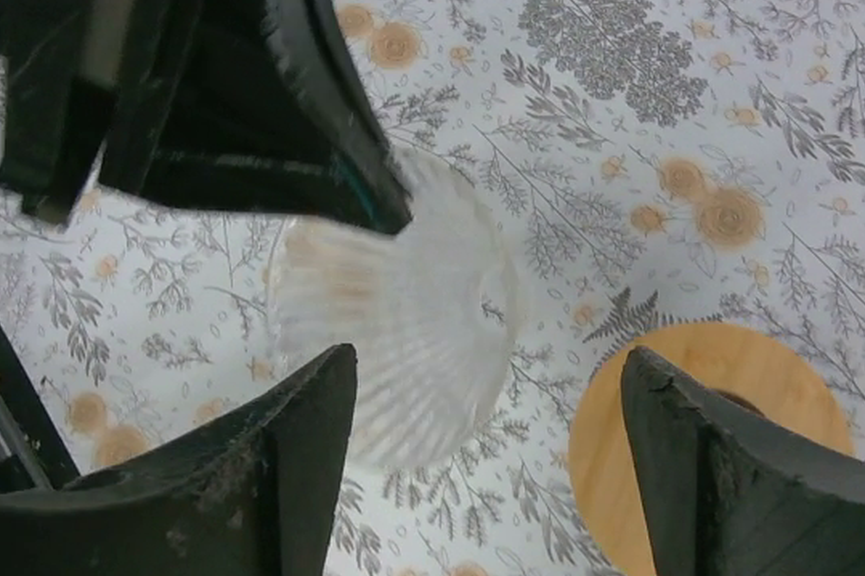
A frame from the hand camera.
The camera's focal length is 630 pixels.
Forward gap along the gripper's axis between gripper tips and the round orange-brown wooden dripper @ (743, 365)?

Approx. 65 mm

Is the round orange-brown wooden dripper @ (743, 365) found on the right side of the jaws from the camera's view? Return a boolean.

True

